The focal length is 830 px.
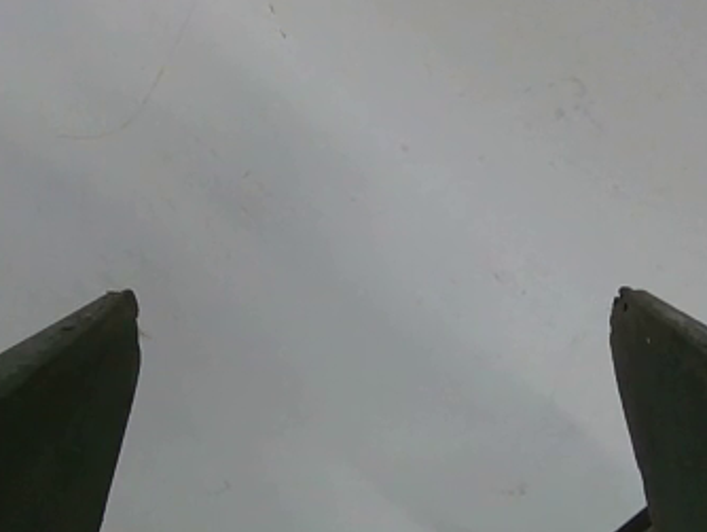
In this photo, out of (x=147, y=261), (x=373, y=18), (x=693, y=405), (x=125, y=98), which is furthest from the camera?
(x=147, y=261)

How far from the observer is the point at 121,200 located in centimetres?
40.5

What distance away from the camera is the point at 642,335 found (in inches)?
5.13

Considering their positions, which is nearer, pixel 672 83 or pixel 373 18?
pixel 672 83

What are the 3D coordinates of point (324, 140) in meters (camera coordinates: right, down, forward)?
(-0.013, -0.056, 0.367)

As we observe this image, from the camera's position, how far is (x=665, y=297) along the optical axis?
353 millimetres

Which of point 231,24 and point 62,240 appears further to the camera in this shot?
point 62,240

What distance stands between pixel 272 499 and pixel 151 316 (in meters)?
0.115

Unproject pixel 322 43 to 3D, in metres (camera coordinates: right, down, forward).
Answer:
(-0.013, -0.096, 0.352)

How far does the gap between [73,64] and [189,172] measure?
7.4cm

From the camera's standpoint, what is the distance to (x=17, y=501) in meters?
0.104

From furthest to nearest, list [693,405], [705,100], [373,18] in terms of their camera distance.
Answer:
[373,18] > [705,100] > [693,405]

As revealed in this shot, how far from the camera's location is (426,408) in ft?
1.315

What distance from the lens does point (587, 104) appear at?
0.333 meters

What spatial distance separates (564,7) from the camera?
322 millimetres

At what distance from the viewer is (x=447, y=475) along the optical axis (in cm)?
41.1

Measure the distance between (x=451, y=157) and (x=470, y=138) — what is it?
0.012 m

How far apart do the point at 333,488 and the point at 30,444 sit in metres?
0.338

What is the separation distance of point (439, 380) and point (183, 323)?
5.15 inches

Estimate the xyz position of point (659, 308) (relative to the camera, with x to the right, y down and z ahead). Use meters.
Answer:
(0.048, 0.007, 0.129)

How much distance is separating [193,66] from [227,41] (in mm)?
21

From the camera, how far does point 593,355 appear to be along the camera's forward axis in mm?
370

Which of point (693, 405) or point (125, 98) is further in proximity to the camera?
point (125, 98)
